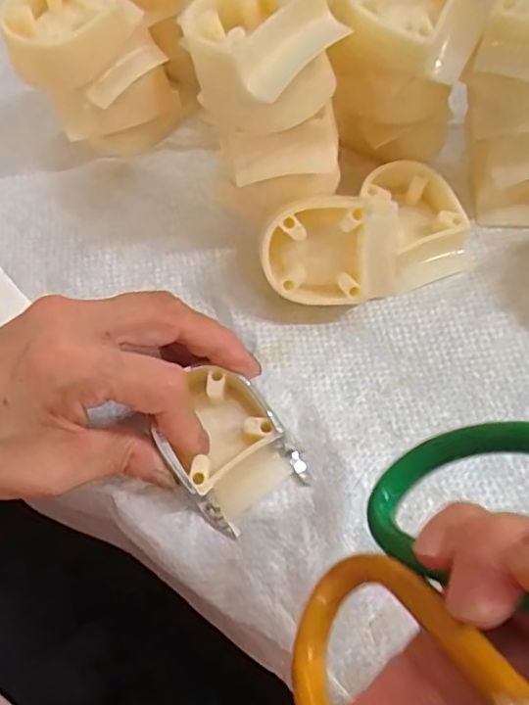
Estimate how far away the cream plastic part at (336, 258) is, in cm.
25.8
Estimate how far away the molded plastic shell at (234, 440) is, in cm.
23.1
